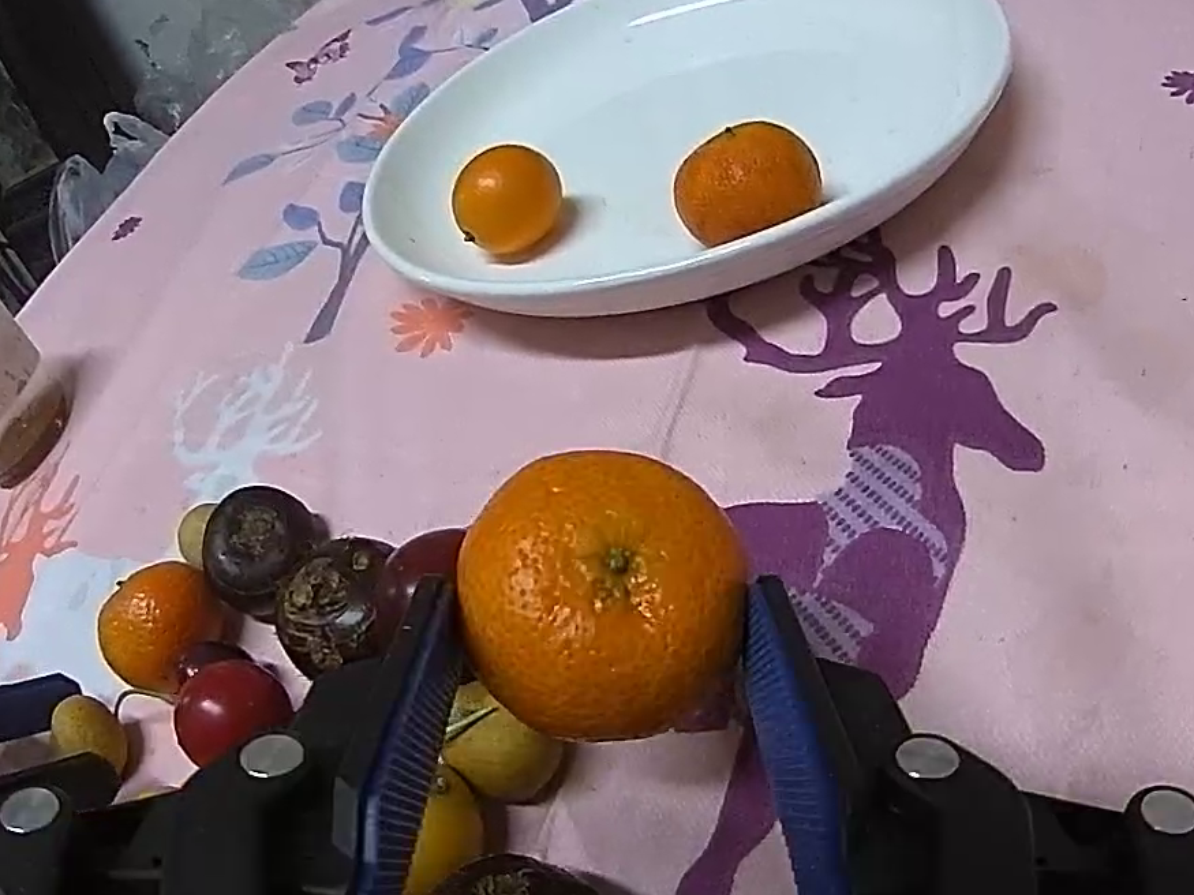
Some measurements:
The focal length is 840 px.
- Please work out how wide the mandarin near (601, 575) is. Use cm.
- approx. 4 cm
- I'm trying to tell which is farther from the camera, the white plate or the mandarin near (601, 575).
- the white plate
